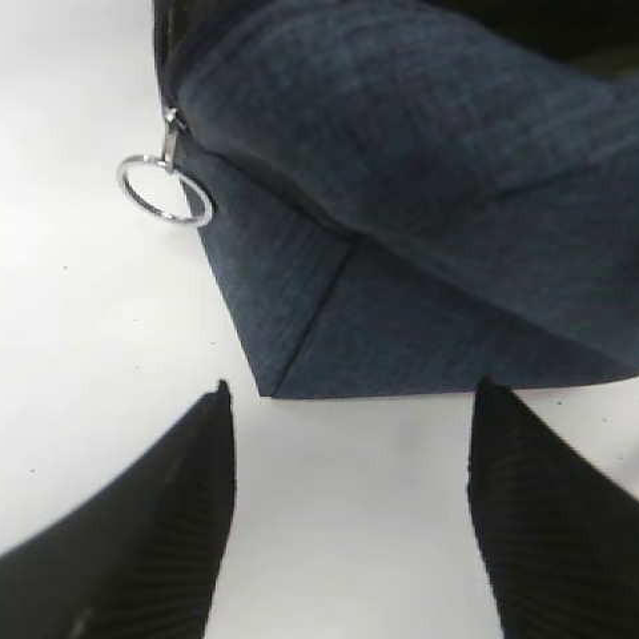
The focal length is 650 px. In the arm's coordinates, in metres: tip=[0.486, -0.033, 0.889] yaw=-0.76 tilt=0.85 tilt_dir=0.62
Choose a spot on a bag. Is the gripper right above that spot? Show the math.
Bag: at (455, 200)
Spot straight below the gripper: (275, 502)
Gap right in the picture ≈ 0.009 m
Gap up in the picture ≈ 0.029 m
Picture right, in the arm's axes = (cos(yaw), sin(yaw)) = (cos(-0.76), sin(-0.76)) = (0.725, -0.689)
Picture up, in the arm's axes = (-sin(yaw), cos(yaw)) = (0.689, 0.725)
Move = gap right * picture right + gap up * picture up = 0.009 * (0.725, -0.689) + 0.029 * (0.689, 0.725) = (0.027, 0.015) m
Target = tip + move = (0.486, -0.033) + (0.027, 0.015) = (0.513, -0.018) m
Length of the move = sqrt(0.027^2 + 0.015^2) = 0.031 m
Lined up (within 0.02 m)? 0.031 >= 0.02, so no
